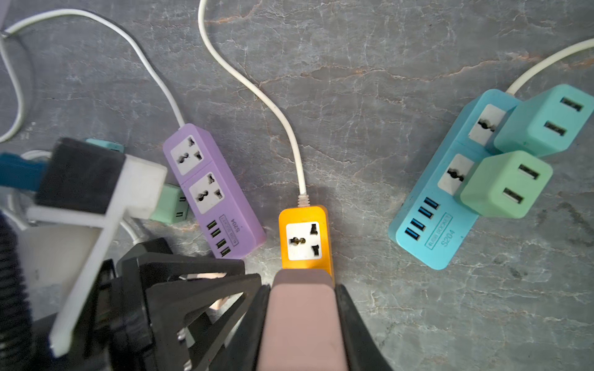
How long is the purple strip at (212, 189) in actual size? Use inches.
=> 6.3in
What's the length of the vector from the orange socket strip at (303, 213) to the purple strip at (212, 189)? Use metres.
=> 0.106m
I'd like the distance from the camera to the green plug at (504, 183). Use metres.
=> 0.141m
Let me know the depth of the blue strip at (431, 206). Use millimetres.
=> 191mm
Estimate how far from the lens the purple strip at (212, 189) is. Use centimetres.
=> 23.3cm
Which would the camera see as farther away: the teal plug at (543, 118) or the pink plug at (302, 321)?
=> the teal plug
